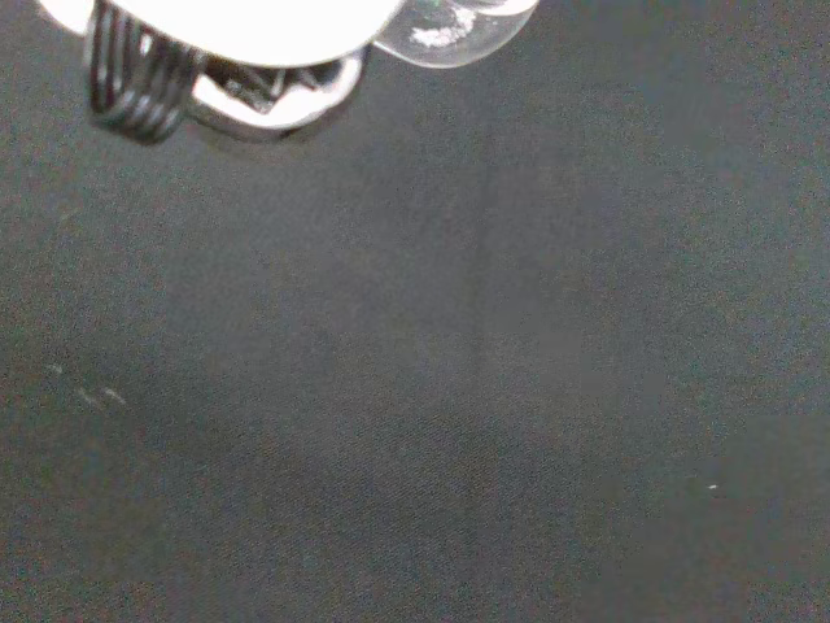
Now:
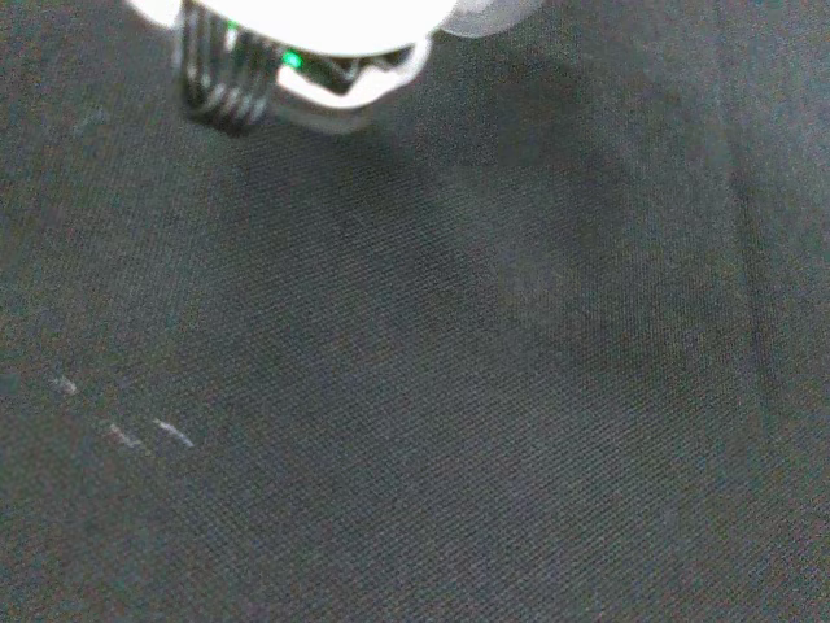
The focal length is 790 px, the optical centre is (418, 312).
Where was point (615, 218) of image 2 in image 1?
[400, 270]
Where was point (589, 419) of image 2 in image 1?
[366, 392]
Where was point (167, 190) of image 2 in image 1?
[117, 253]
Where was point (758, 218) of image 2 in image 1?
[496, 269]
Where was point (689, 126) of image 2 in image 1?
[459, 208]
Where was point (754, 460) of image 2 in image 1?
[467, 418]
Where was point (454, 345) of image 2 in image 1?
[287, 348]
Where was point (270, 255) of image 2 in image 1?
[178, 292]
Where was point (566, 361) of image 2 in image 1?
[356, 358]
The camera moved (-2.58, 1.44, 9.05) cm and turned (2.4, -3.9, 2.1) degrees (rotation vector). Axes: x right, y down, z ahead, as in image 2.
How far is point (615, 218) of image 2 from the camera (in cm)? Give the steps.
Same point in image 1: (400, 270)
Lens distortion: small
Corrected for the turn = (400, 270) rotated by (-2.4, 3.9, -2.1) degrees = (453, 303)
Shift in x = 453 − 615 = -162 px
Pixels from centre = 453 − 418 = 35 px
Depth = (focal length × move right − pixels from centre × move ahead) ÷ shift = (790 × (-2.58) − 35 × 9.05) ÷ (-162) = (-2038.2 − 316.75) ÷ (-162) = -2354.95 ÷ (-162) = 14.5 cm
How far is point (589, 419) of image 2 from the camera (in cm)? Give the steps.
Same point in image 1: (366, 392)
Lens distortion: small
Corrected for the turn = (366, 392) rotated by (-2.4, 3.9, -2.1) degrees = (423, 426)
Shift in x = 423 − 589 = -166 px
Pixels from centre = 423 − 418 = 5 px
Depth = (focal length × move right − pixels from centre × move ahead) ÷ shift = (790 × (-2.58) − 5 × 9.05) ÷ (-166) = (-2038.2 − 45.25) ÷ (-166) = -2083.45 ÷ (-166) = 12.6 cm
